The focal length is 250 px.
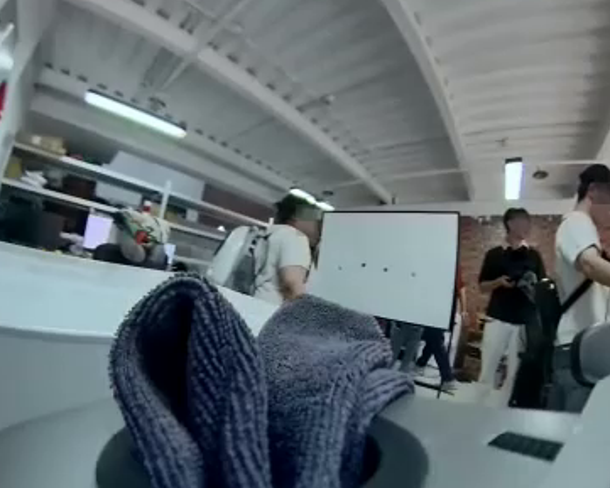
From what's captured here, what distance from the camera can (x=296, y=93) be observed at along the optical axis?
8.346 ft

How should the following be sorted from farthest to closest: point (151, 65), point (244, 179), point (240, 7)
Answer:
1. point (244, 179)
2. point (151, 65)
3. point (240, 7)

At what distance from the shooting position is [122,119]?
276.1cm

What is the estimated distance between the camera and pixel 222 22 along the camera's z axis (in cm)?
136.7

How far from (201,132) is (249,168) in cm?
108.2

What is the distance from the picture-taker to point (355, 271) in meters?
2.29

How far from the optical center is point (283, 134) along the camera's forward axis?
3405 mm

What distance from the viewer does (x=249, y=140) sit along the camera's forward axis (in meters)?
3.67

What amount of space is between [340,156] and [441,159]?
147.7 cm

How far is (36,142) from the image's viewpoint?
5.511 feet

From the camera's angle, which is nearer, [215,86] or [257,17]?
[257,17]

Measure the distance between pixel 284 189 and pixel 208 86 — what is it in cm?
282.3

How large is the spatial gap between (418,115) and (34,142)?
167.16 inches

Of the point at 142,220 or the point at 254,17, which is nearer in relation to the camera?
the point at 142,220

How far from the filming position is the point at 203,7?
144.1 cm

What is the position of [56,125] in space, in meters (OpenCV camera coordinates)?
(-3.203, -1.617, 2.194)

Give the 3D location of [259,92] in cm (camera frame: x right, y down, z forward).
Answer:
(-42.3, -157.9, 236.8)
